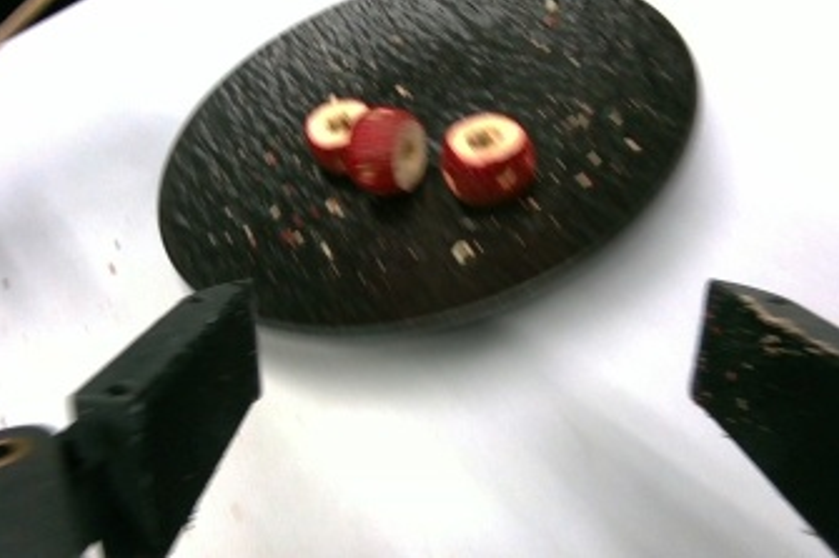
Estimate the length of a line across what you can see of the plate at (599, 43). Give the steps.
Real size ≈ 19.8 cm
Opposite edges: (162, 227), (688, 65)
Size in the image = √((688 - 162)² + (227 - 65)²) = 550 px
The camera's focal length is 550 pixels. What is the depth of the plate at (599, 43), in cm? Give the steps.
Distance = focal length · real size / size in the image = 550 · 19.8 / 550 = 19.8 cm
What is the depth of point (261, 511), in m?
0.152
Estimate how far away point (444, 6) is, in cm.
26.1
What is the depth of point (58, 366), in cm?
20.6
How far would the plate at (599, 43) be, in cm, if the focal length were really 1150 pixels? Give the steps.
Distance = focal length · real size / size in the image = 1150 · 19.8 / 550 = 41.4 cm
